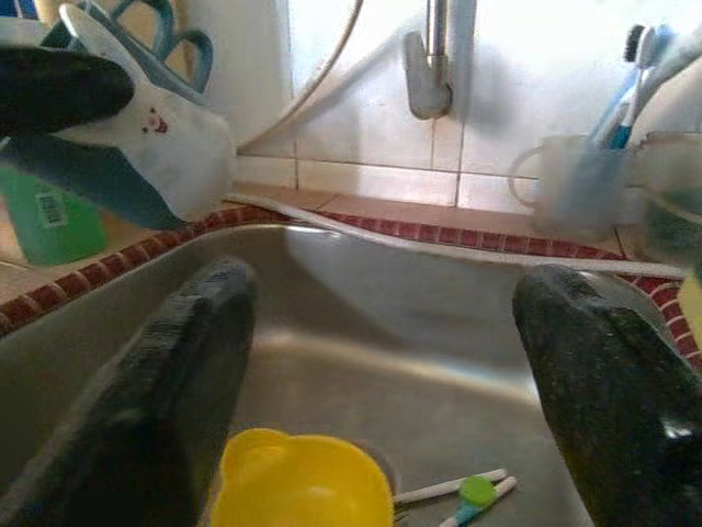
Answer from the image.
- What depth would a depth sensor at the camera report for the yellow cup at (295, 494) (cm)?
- 28.7 cm
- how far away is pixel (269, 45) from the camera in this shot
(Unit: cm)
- 47.8 cm
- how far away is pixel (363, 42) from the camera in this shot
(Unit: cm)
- 43.8 cm
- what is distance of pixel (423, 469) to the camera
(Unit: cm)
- 35.1 cm
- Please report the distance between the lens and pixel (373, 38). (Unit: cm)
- 43.3 cm
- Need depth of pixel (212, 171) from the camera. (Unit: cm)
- 22.6 cm
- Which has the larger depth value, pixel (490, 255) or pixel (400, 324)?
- pixel (400, 324)
